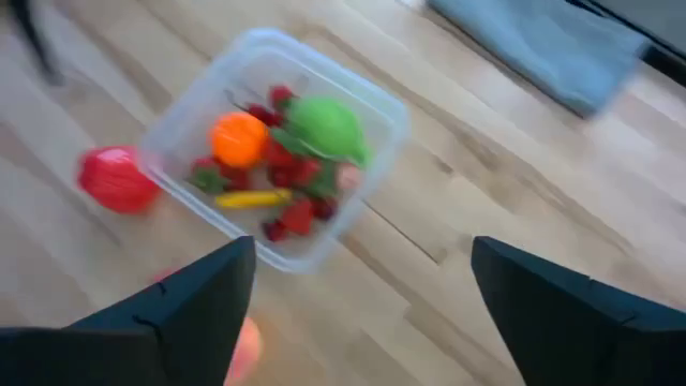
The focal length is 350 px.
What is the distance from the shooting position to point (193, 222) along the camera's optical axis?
321 mm

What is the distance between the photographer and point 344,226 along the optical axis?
32.8 centimetres

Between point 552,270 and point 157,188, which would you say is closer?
point 552,270

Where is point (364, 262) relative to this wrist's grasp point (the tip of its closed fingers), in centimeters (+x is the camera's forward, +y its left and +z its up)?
(20.9, -1.2, -4.6)

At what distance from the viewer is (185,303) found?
0.211 ft

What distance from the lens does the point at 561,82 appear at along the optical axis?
1.260 ft

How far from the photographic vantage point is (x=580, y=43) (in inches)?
15.92

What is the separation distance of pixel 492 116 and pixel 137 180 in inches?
13.88

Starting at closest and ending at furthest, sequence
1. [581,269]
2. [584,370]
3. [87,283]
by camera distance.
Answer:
[584,370], [87,283], [581,269]

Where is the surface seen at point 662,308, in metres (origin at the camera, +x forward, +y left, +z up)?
(0.063, -0.059, -0.021)

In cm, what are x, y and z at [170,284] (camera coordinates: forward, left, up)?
(7.1, 3.5, -1.9)

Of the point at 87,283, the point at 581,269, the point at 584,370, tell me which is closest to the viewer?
the point at 584,370

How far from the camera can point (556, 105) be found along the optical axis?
1.270 feet

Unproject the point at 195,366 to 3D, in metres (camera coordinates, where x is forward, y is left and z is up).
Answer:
(0.069, 0.029, -0.035)

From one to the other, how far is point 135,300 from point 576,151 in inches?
16.73

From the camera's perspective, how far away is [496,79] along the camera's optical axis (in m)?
0.395

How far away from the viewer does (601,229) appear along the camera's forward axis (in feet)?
1.118

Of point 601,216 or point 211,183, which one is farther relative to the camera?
point 601,216

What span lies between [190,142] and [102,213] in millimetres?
103

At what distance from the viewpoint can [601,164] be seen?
365 mm

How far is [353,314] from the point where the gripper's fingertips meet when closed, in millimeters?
213

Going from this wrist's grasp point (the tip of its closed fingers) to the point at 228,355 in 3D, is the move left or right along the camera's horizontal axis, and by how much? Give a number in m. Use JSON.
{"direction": "left", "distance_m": 0.038}

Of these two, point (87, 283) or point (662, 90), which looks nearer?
point (87, 283)

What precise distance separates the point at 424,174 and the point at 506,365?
184 millimetres

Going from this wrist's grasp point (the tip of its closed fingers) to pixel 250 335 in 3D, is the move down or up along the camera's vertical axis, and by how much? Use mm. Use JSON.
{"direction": "down", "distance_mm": 89}

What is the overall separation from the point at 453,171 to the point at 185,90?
291 millimetres

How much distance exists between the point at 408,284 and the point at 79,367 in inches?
11.60
